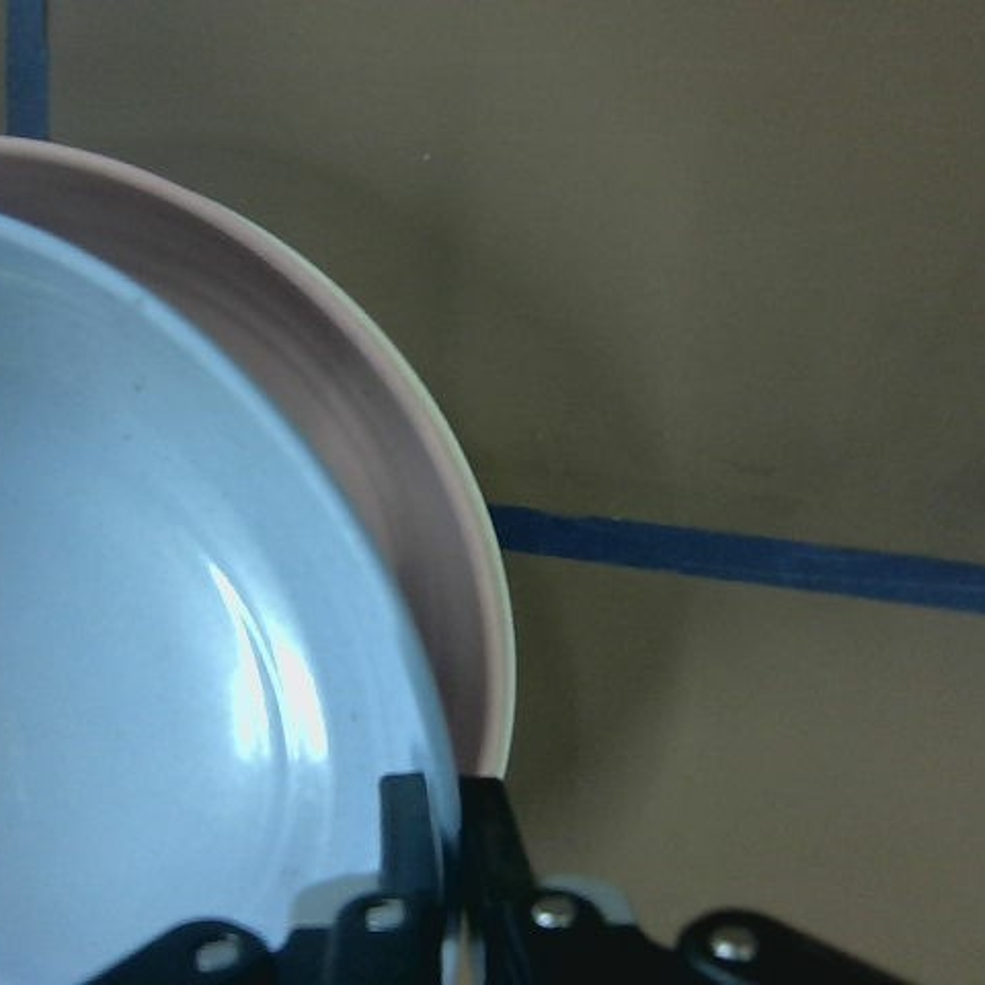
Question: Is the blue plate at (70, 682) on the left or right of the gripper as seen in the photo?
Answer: left

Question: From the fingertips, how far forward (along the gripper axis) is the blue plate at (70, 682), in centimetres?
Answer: 4.2

